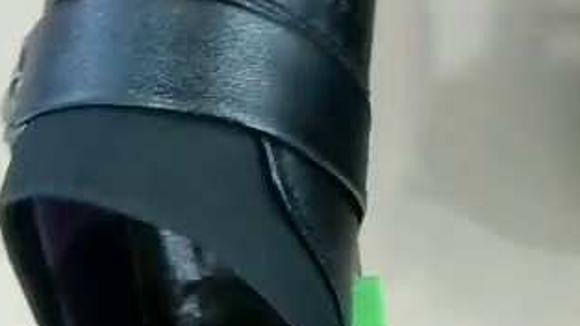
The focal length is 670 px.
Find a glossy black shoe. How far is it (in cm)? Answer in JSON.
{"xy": [189, 115], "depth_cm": 10.1}
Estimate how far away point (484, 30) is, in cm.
26.8
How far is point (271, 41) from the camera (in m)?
0.108
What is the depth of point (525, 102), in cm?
27.3
